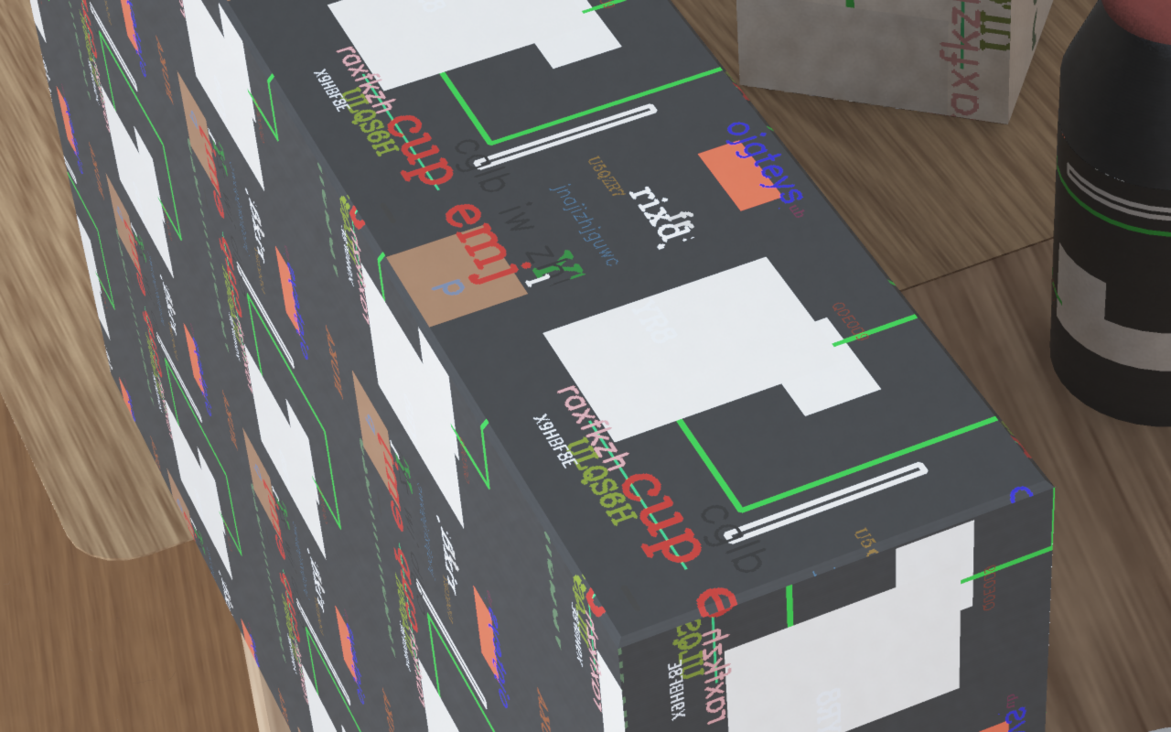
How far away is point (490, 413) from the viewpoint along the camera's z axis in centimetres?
39.9

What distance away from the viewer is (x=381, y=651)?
0.507m

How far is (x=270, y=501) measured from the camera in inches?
21.99

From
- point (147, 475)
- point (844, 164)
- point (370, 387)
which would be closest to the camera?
point (370, 387)

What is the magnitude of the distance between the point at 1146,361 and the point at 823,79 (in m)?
0.121

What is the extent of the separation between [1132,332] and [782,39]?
4.91 inches

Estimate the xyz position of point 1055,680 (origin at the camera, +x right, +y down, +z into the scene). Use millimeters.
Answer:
(85, 57, 619)

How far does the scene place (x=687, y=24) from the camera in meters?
0.452

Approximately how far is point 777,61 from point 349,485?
0.278m

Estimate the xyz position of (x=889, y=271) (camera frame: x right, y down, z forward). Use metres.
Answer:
(0.063, -0.020, 0.704)

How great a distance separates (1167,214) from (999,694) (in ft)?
0.791

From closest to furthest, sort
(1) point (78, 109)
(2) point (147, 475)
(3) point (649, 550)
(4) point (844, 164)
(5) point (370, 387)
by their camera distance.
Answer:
(3) point (649, 550) < (5) point (370, 387) < (1) point (78, 109) < (2) point (147, 475) < (4) point (844, 164)

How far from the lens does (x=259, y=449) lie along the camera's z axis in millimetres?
552

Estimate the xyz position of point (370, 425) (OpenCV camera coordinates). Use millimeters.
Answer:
(-29, 8, 460)

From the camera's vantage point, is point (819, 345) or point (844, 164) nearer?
point (819, 345)

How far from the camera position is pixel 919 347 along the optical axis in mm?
402

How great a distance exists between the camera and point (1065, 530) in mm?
647

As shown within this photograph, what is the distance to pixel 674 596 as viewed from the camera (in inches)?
14.78

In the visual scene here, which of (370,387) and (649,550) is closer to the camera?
(649,550)

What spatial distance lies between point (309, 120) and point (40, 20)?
0.198 m

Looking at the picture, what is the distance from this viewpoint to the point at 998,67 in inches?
28.55

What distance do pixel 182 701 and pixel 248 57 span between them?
1.378 metres

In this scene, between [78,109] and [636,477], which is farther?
[78,109]
